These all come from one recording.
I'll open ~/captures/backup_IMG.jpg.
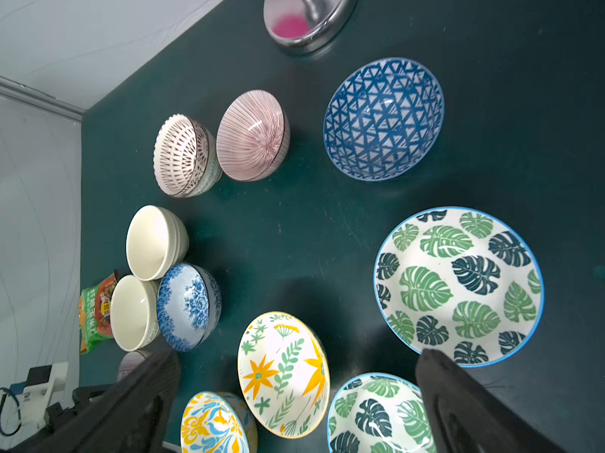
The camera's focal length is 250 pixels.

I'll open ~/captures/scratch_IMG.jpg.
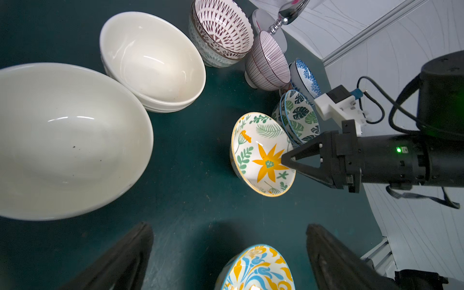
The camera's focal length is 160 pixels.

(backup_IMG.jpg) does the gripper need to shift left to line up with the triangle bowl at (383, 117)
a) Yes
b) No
b) No
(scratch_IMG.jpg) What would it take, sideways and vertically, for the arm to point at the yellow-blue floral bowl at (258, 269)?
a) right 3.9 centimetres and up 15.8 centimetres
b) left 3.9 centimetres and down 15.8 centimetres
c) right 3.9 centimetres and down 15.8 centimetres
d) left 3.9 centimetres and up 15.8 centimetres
c) right 3.9 centimetres and down 15.8 centimetres
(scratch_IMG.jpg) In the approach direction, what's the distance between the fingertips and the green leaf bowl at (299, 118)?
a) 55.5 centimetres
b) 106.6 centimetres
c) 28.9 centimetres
c) 28.9 centimetres
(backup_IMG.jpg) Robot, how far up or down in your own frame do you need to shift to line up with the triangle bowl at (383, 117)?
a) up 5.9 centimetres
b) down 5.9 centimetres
a) up 5.9 centimetres
